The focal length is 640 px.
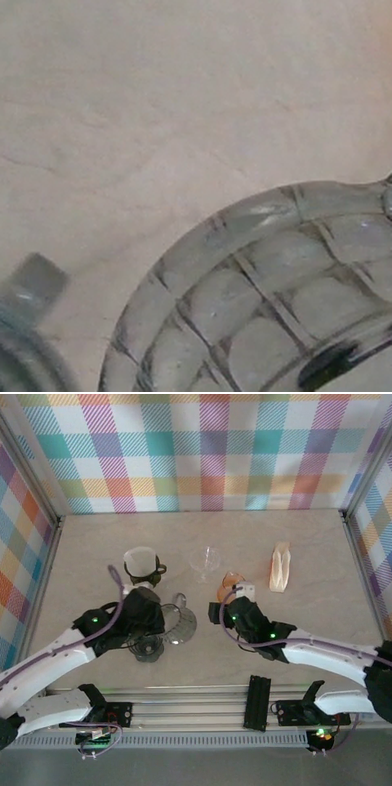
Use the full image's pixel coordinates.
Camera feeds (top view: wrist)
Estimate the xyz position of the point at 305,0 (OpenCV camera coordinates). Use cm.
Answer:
(5.4, -9.6, 31.4)

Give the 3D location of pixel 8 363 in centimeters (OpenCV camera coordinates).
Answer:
(-7.2, 6.4, 24.0)

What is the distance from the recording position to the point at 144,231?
0.880 feet

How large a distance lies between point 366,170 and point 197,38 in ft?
0.341

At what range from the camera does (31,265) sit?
0.821 feet

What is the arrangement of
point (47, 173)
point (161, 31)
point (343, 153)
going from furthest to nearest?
point (343, 153) > point (161, 31) > point (47, 173)

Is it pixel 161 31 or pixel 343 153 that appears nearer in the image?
pixel 161 31

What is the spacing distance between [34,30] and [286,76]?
11.7cm

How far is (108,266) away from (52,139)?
5.7 centimetres

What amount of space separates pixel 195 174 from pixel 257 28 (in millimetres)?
79

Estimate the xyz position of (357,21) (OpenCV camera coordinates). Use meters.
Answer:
(0.082, -0.088, 0.323)

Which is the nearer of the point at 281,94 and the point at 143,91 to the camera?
the point at 143,91

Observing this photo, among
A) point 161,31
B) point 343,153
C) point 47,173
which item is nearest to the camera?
point 47,173

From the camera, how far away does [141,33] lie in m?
0.282

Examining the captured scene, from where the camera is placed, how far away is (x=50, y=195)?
25.7 centimetres

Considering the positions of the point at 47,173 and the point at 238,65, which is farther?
the point at 238,65

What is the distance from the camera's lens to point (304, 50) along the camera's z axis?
31.0 centimetres

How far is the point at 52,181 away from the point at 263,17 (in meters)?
0.129

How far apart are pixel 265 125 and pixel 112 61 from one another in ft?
0.248

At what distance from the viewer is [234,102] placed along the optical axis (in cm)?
29.2

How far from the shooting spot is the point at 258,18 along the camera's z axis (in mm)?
304

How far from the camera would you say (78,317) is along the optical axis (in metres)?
0.253

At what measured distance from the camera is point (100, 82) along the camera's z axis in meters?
0.272
